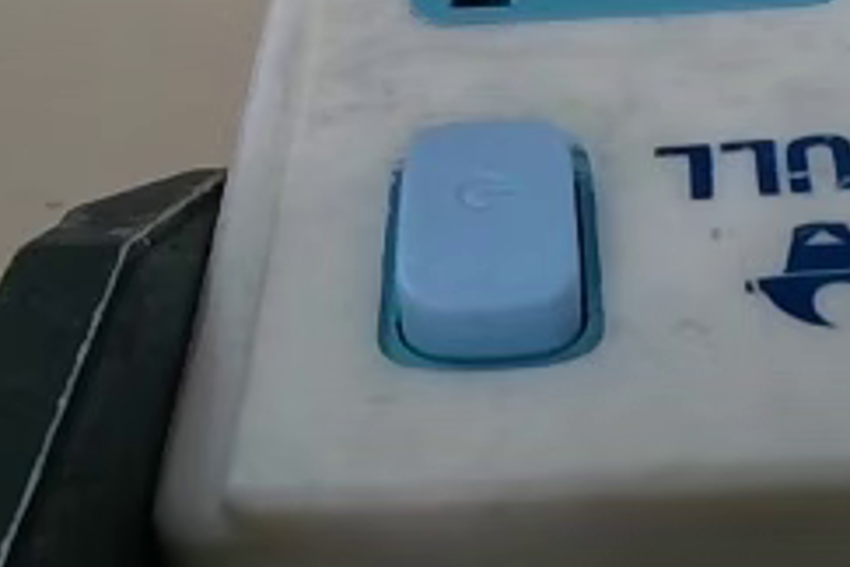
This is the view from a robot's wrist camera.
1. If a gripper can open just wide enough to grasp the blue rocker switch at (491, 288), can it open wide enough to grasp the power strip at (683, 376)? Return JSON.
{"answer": "no"}
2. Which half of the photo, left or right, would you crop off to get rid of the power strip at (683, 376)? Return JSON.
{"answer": "right"}
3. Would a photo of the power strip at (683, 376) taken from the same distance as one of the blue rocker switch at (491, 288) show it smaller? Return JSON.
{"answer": "no"}
